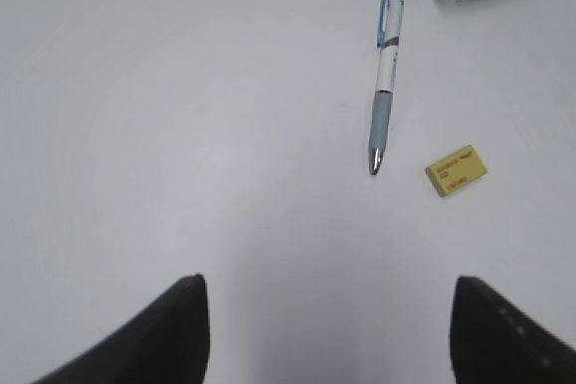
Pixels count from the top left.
Tell me how long the yellow eraser @ (457, 168) is, end to end. Report lengths in mm. Just the number. Answer: 35
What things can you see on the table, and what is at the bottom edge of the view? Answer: A pen, a small yellow block, part of a dark object, and two dark gripper fingers.
Tell me the width of the yellow eraser @ (457, 168) in the real world. Report lengths in mm. Just the number. Answer: 21
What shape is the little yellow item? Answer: It is a small rectangular block.
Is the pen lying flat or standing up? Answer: The pen is lying flat on the white surface.
